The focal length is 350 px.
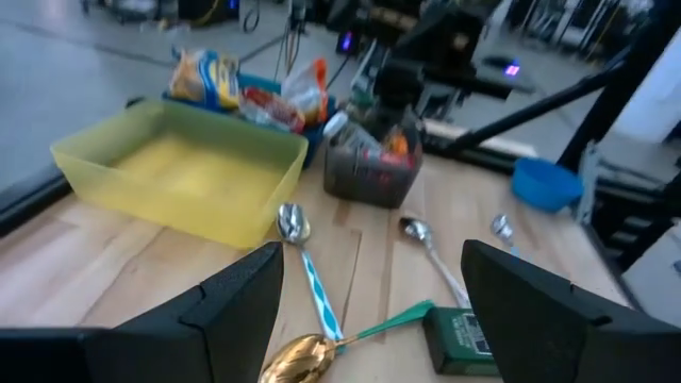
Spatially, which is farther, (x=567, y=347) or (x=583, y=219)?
(x=583, y=219)

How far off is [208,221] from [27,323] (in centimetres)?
16.9

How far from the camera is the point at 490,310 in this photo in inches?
3.55

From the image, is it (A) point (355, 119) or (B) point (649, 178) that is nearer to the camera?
(A) point (355, 119)

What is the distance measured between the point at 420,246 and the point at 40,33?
409.3 centimetres

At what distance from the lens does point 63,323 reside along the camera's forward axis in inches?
11.51

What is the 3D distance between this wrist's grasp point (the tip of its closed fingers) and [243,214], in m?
0.281

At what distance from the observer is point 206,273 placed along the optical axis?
0.361m

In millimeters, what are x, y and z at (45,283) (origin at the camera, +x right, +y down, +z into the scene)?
(-279, 83, 318)

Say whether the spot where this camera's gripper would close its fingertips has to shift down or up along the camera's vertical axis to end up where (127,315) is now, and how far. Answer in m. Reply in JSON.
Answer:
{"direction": "down", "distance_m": 0.090}

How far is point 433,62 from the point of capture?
362 millimetres

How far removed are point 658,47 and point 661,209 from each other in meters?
0.315

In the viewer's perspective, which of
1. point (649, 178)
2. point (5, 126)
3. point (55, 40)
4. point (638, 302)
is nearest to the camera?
point (638, 302)

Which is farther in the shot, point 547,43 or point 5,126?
point 547,43

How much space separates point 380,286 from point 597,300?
33.6cm

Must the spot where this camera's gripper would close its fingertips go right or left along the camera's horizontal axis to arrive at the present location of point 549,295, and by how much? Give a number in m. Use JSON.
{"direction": "right", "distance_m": 0.032}

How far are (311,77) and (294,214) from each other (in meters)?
0.260

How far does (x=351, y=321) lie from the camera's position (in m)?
0.349

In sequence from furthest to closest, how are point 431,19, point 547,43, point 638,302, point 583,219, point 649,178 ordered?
point 547,43
point 649,178
point 583,219
point 638,302
point 431,19

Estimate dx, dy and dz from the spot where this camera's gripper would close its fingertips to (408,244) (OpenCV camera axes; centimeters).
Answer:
(7.6, 4.7, 35.2)

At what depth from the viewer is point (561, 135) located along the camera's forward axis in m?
3.181

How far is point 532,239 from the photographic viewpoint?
0.524 m

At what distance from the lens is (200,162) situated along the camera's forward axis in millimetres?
519

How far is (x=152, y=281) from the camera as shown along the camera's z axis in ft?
1.122

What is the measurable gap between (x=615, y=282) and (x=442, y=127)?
454 millimetres

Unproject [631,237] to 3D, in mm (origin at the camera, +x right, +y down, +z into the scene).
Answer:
(591, 88, 699)

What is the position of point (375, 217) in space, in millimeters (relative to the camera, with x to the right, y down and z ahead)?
(45, 32, 493)
